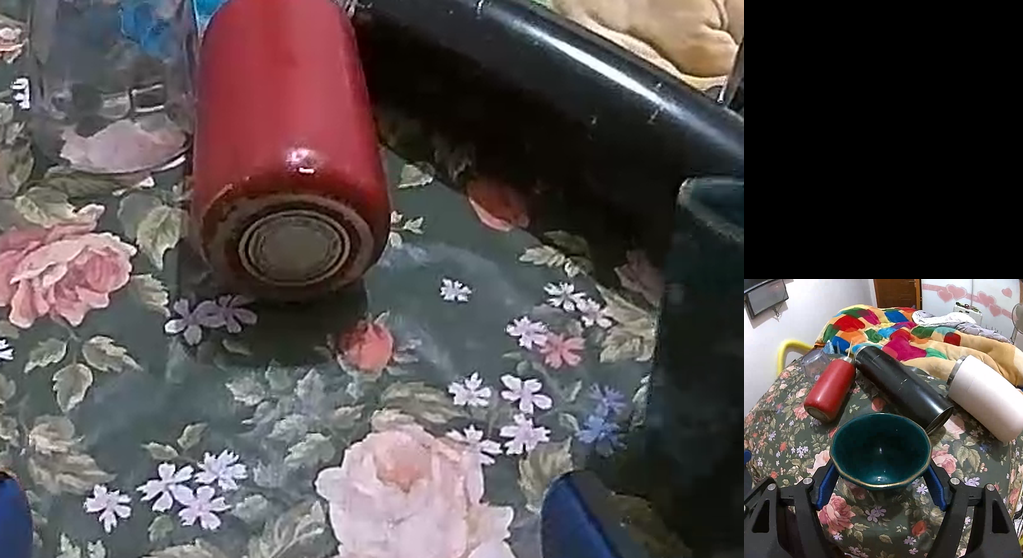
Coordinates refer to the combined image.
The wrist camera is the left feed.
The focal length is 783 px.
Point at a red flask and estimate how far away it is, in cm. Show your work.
Location: (286, 140)
Opposite edges: (193, 152), (376, 130)
Size in pixels = √((376 - 193)² + (152 - 130)²) = 184 px
True size ≈ 5.7 cm
Distance = focal length · true size / size in pixels = 783 · 5.7 / 184 = 24.3 cm
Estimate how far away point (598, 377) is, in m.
0.245
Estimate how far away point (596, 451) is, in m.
0.226
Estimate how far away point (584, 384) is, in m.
0.243
